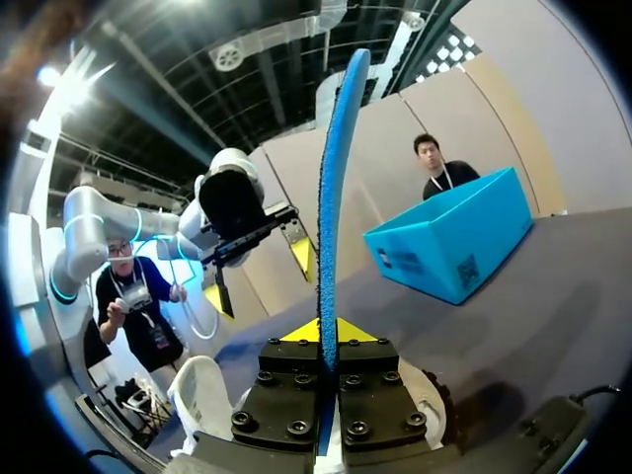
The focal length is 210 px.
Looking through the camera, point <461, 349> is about 187 millimeters away.
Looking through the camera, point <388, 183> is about 1742 millimeters away.
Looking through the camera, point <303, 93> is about 4359 millimeters away.
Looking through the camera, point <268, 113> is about 4575 millimeters away.
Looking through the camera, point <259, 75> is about 3218 millimeters away.
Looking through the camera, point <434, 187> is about 1369 millimeters away.
